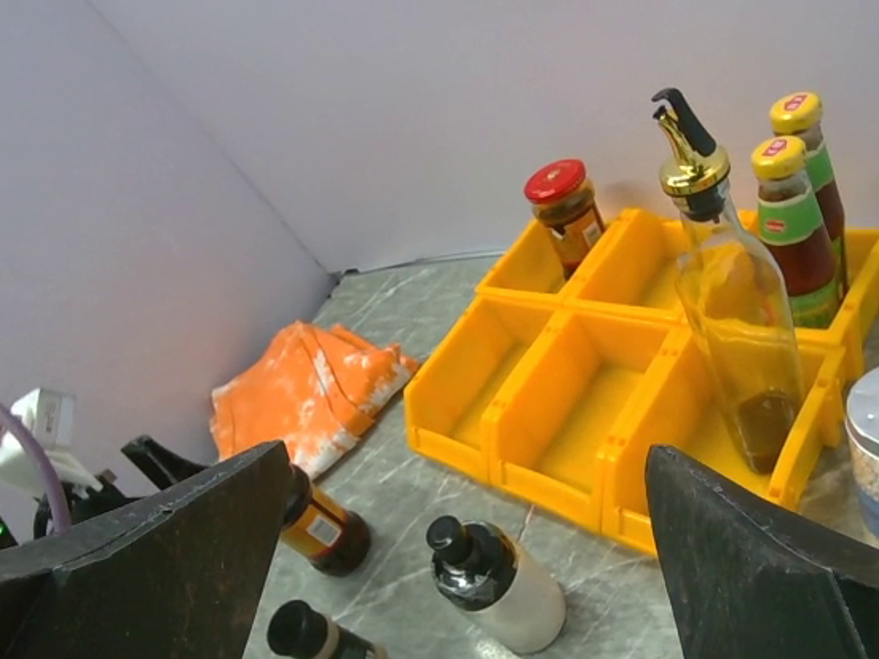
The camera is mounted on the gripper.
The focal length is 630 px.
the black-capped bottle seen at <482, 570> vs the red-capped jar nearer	The black-capped bottle.
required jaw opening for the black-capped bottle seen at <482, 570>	2.3 in.
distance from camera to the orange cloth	30.8 in.
